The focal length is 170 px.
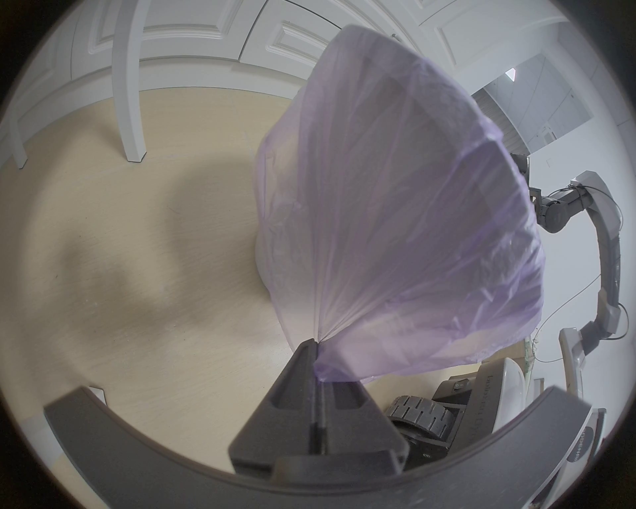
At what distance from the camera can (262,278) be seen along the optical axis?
0.218m

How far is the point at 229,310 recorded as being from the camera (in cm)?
19.0

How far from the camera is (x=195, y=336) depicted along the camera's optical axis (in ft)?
0.519

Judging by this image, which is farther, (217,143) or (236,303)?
(217,143)

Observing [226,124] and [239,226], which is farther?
[226,124]

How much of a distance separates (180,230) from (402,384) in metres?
0.492

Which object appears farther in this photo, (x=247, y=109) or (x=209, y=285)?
(x=247, y=109)

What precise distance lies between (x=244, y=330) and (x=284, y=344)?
0.183 ft

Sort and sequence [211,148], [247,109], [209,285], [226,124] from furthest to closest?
1. [247,109]
2. [226,124]
3. [211,148]
4. [209,285]

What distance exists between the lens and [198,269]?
185 millimetres

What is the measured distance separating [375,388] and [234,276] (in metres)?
0.310

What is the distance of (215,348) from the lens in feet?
0.544

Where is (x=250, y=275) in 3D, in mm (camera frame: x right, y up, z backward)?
(-90, -27, -219)

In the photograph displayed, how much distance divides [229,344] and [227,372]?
0.114 feet

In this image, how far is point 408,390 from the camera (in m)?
0.300

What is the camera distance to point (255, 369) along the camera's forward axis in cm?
18.0

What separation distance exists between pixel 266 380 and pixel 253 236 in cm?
19.5

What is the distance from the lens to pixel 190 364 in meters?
0.144

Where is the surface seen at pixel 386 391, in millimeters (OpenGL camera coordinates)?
(134, -269, -268)

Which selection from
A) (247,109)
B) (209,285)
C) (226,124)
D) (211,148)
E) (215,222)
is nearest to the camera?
(209,285)

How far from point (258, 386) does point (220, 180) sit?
0.978ft

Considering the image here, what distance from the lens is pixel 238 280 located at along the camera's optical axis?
0.683 ft

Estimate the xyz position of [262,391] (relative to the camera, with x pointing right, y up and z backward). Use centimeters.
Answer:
(-6.9, -17.0, -17.4)
